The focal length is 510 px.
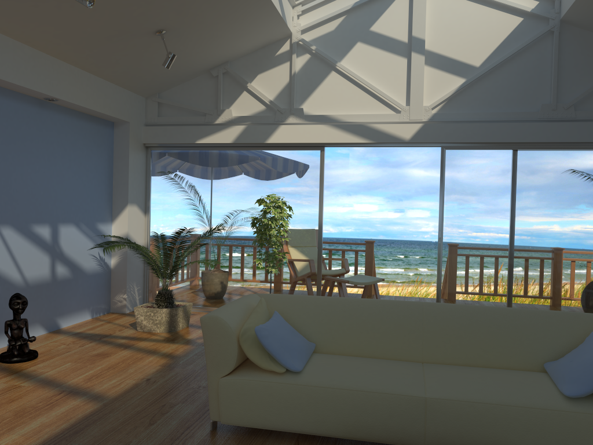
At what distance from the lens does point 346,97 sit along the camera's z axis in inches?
227

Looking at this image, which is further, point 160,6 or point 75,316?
point 75,316

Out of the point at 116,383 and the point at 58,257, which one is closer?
the point at 116,383

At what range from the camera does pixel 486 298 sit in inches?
214

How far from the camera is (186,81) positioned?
6.16m

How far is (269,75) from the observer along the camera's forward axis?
5.94m

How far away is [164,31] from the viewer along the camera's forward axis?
481 cm

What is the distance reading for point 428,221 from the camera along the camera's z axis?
39.2 feet

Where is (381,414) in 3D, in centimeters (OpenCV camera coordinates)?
(42, 96, 256)

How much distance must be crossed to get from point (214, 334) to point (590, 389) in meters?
1.88

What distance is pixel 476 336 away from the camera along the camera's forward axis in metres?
3.10

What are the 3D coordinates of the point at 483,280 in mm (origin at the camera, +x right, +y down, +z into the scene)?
(1986, 617, 5444)

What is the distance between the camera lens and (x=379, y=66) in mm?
5674

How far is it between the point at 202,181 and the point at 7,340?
9.09 feet

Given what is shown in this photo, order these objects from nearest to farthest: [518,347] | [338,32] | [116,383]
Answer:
[518,347], [116,383], [338,32]

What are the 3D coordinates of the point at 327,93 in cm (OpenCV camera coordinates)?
(35, -145, 580)

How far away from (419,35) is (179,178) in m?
3.19

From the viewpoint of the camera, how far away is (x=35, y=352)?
13.5 feet

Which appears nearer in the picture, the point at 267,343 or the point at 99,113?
the point at 267,343

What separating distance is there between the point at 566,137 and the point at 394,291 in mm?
7405

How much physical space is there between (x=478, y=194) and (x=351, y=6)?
8.14ft

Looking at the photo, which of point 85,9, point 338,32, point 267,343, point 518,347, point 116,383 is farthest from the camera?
point 338,32

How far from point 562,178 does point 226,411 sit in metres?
4.25
